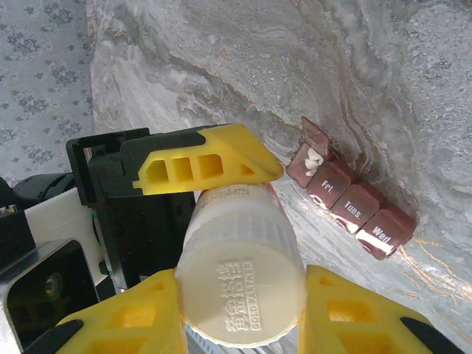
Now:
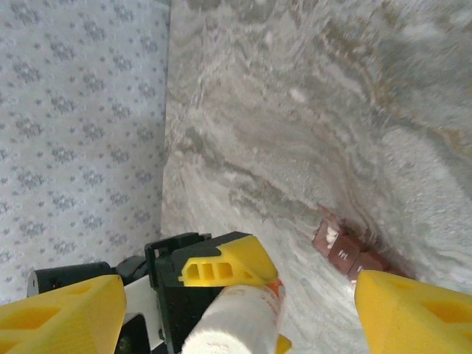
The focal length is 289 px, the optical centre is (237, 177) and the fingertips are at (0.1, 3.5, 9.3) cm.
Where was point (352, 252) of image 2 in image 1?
[341, 183]
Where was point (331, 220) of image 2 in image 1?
[319, 140]
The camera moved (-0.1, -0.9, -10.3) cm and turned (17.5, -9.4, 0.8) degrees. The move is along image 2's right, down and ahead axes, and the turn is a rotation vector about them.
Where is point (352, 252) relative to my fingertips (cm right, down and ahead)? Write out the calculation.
Same point in image 1: (341, 183)
Lens distortion: small
Without the rotation = (341, 183) rotated by (-17.5, 9.4, -0.8) degrees = (408, 277)
Parallax in x = 408 - 352 = 56 px
Pixels from centre = 408 - 237 = 171 px
Depth = (focal length × move right - pixels from centre × move ahead) / parallax = (289 × (-0.1) - 171 × (-10.3)) / 56 = (-28.9 - (-1761.3)) / 56 = 1732.4 / 56 = 30.9 cm
Right of the camera ≈ 12.5 cm
Down from the camera ≈ 8.1 cm
Offset = (right, down, depth) - fingertips = (12.5, 8.1, 30.9) - (0.1, 3.5, 9.3) = (12.4, 4.6, 21.6) cm
Between the fingers? no
